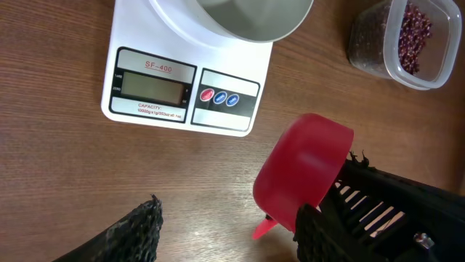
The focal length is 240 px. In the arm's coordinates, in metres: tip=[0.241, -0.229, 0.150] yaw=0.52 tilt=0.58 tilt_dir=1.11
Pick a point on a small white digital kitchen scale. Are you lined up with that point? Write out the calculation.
Small white digital kitchen scale: pixel (186, 73)
Going straight down, the gripper lands at: (154, 143)
Gap right in the image: about 0.026 m
Gap up in the image: about 0.068 m
Image right, in the arm's axes = (cos(yaw), sin(yaw)) = (cos(0.52), sin(0.52)) = (0.868, 0.497)
Image up, in the arm's axes = (-sin(yaw), cos(yaw)) = (-0.497, 0.868)
Move = gap right * image right + gap up * image up = 0.026 * (0.868, 0.497) + 0.068 * (-0.497, 0.868) = (-0.011, 0.072) m
Target = tip + move = (0.241, -0.229) + (-0.011, 0.072) = (0.230, -0.157) m
Distance to move = sqrt((-0.011)^2 + 0.072^2) = 0.073 m
Lined up (within 0.02 m)? 0.073 >= 0.02, so no
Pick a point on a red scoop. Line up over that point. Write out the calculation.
Red scoop: pixel (304, 163)
Going straight down, the gripper lands at: (154, 143)
Gap right in the image: about 0.040 m
Gap up in the image: about 0.016 m, after correcting for the viewing angle (in raw pixels, the point is below the landing spot)
Image right, in the arm's axes = (cos(yaw), sin(yaw)) = (cos(0.52), sin(0.52)) = (0.868, 0.497)
Image up, in the arm's axes = (-sin(yaw), cos(yaw)) = (-0.497, 0.868)
Move = gap right * image right + gap up * image up = 0.040 * (0.868, 0.497) + 0.016 * (-0.497, 0.868) = (0.027, 0.034) m
Target = tip + move = (0.241, -0.229) + (0.027, 0.034) = (0.268, -0.195) m
Distance to move = sqrt(0.027^2 + 0.034^2) = 0.043 m
Lined up before the move (within 0.02 m)? 0.043 >= 0.02, so no
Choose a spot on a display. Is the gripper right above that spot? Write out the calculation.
Display: pixel (144, 86)
Going straight down, the gripper lands at: (154, 143)
Gap right in the image: about -0.010 m
Gap up in the image: about 0.054 m
Image right, in the arm's axes = (cos(yaw), sin(yaw)) = (cos(0.52), sin(0.52)) = (0.868, 0.497)
Image up, in the arm's axes = (-sin(yaw), cos(yaw)) = (-0.497, 0.868)
Move = gap right * image right + gap up * image up = -0.010 * (0.868, 0.497) + 0.054 * (-0.497, 0.868) = (-0.036, 0.042) m
Target = tip + move = (0.241, -0.229) + (-0.036, 0.042) = (0.205, -0.187) m
Distance to move = sqrt((-0.036)^2 + 0.042^2) = 0.055 m
Lined up (within 0.02 m)? 0.055 >= 0.02, so no
